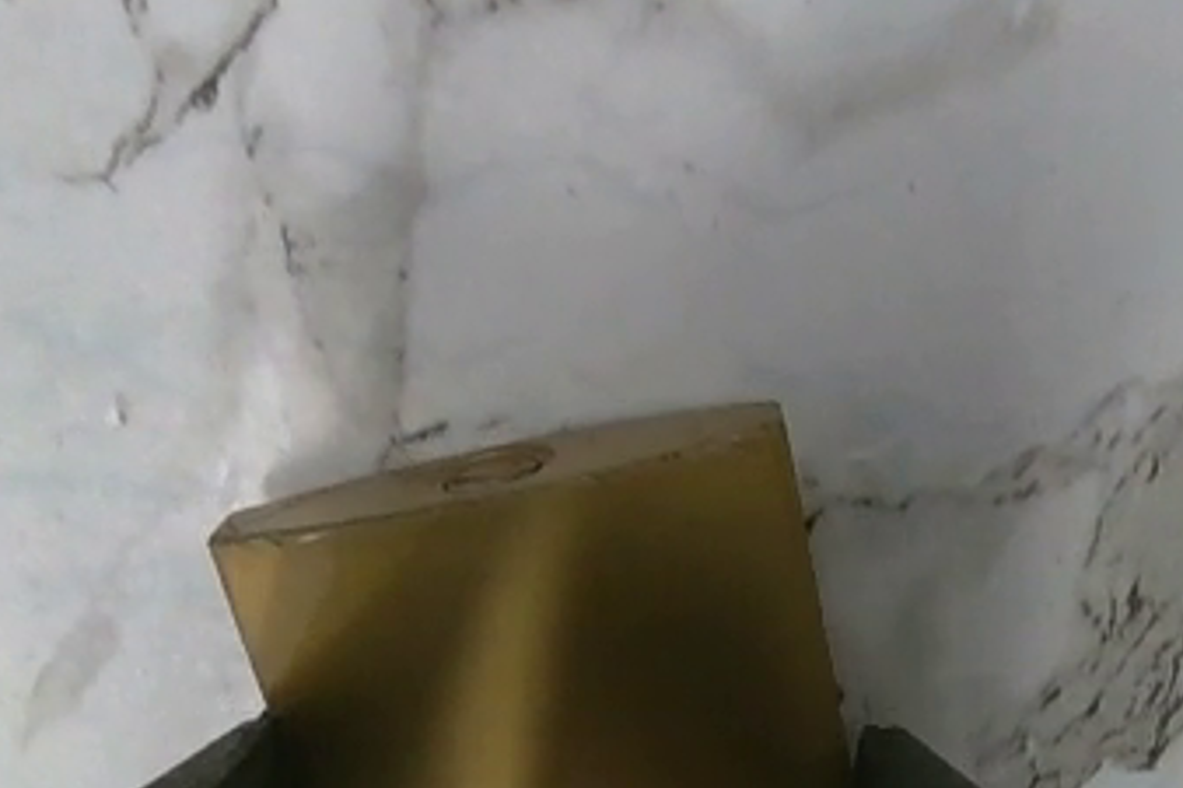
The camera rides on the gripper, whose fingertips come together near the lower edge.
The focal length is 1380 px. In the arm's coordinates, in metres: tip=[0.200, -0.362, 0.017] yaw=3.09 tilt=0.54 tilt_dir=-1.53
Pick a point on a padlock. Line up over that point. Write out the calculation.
Padlock: at (544, 674)
Spot straight below the gripper: (577, 760)
Error right in the image ≈ -0.002 m
Error up in the image ≈ 0.016 m
Image right, in the arm's axes = (cos(yaw), sin(yaw)) = (cos(3.09), sin(3.09)) = (-0.999, 0.052)
Image up, in the arm's axes = (-sin(yaw), cos(yaw)) = (-0.052, -0.999)
Move = error right × image right + error up × image up = -0.002 × (-0.999, 0.052) + 0.016 × (-0.052, -0.999) = (0.001, -0.016) m
New position = tip + move = (0.200, -0.362) + (0.001, -0.016) = (0.201, -0.378) m
Distance to move = √(0.001² + (-0.016)²) = 0.016 m
Lined up already (within 0.02 m)? 0.016 < 0.02, so yes
